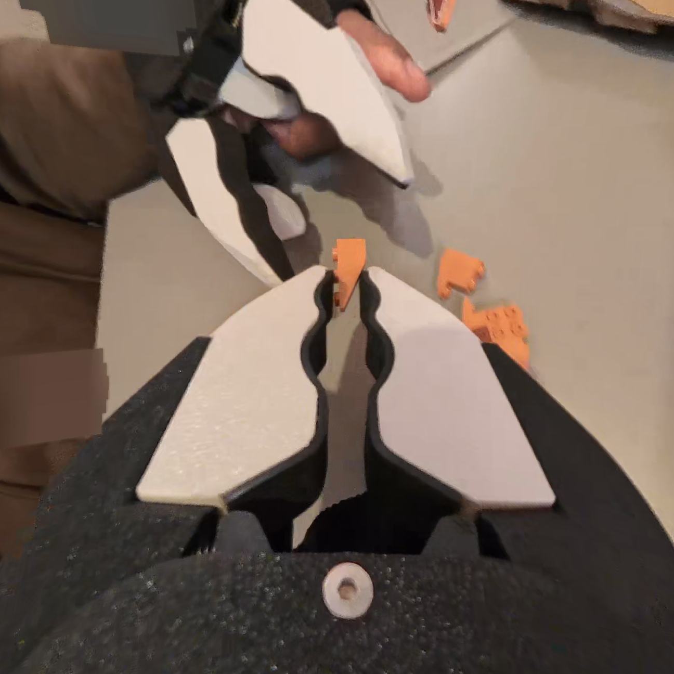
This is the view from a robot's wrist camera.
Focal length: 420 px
Q: Compute the depth of the point at (143, 511) in camera coordinates. Give it in inches.
A: around 2.5 inches
Q: Depth order question: does the small orange wedge brick near (349, 264) come after the assembly near (501, 326) going away from the camera?
A: no
Q: does the notched brick near (459, 272) sit further than 20 inches away from the lens
A: no
Q: How far from the camera would you say the point at (491, 527) is? Give it in inches.
A: around 2.5 inches
Q: In this picture, how far from the camera is the point at (185, 192)? Give it in inches.
A: around 7.2 inches
Q: Does the point at (430, 650) or the point at (613, 207) sit farther from the camera?
A: the point at (613, 207)
Q: Which is farther out, the point at (165, 71) or the point at (320, 132)?
A: the point at (320, 132)
